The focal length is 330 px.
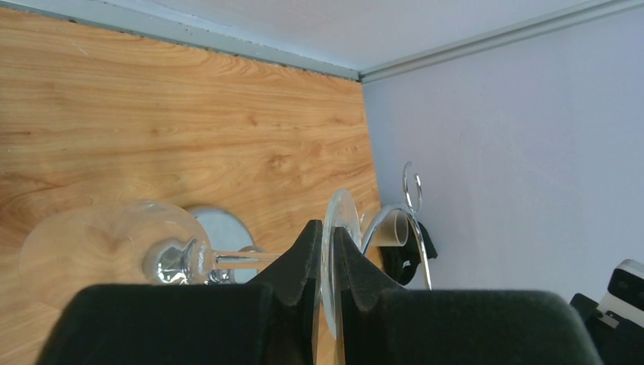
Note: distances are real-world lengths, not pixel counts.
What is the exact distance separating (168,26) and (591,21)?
727mm

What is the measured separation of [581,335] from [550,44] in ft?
2.623

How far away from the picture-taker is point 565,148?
0.666m

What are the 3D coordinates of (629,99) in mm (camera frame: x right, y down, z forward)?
(560, -161, 602)

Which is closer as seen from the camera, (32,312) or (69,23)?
(32,312)

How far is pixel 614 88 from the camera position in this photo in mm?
610

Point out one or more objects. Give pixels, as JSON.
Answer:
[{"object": "clear wine glass", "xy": [91, 247]}]

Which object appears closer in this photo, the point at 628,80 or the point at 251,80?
the point at 251,80

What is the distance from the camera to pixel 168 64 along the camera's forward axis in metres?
0.354

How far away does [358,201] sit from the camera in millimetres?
720

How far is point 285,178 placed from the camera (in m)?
0.508

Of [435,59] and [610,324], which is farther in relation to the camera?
[435,59]

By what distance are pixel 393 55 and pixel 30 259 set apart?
70.8 cm

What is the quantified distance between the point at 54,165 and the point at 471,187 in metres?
0.758

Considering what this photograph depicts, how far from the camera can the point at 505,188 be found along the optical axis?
28.99 inches

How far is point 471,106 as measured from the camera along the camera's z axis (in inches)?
29.02

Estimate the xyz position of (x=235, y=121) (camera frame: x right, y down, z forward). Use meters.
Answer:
(-0.122, -0.085, 0.433)

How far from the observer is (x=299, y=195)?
1.766ft
